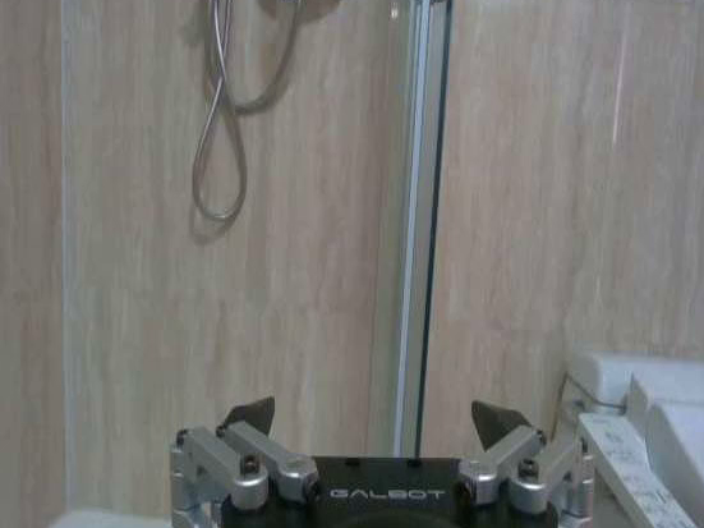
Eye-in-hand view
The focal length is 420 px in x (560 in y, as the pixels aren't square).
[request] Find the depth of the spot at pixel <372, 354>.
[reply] 100.9 centimeters
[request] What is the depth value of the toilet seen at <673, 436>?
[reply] 66.3 centimeters
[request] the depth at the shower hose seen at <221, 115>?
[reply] 98.3 centimeters
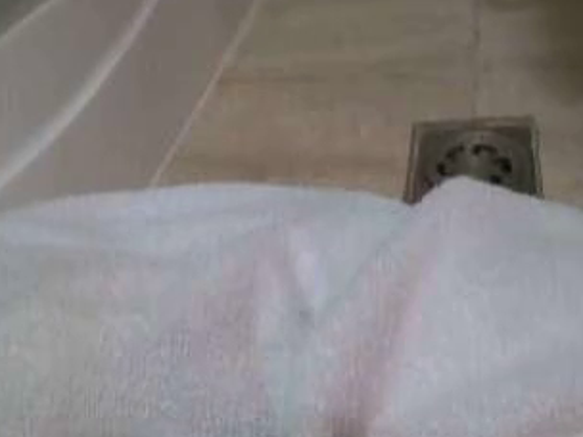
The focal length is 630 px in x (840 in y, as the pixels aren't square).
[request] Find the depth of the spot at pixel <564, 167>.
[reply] 49.1 centimeters
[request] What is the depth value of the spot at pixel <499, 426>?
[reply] 23.8 centimeters
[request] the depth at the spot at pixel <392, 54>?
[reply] 66.0 centimeters
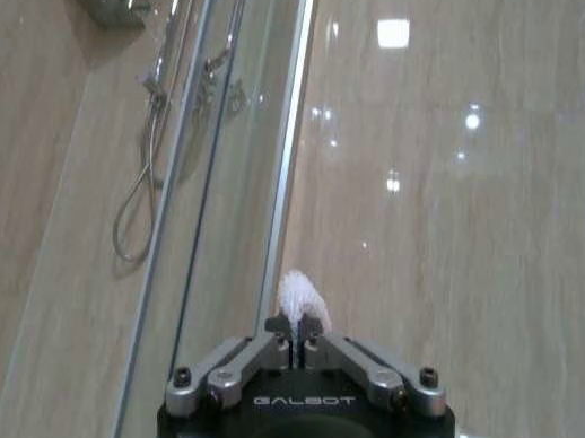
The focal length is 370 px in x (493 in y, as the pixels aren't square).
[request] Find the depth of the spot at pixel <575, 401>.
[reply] 80.4 centimeters
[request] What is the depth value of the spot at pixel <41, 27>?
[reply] 116.9 centimeters
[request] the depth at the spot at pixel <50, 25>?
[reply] 119.9 centimeters
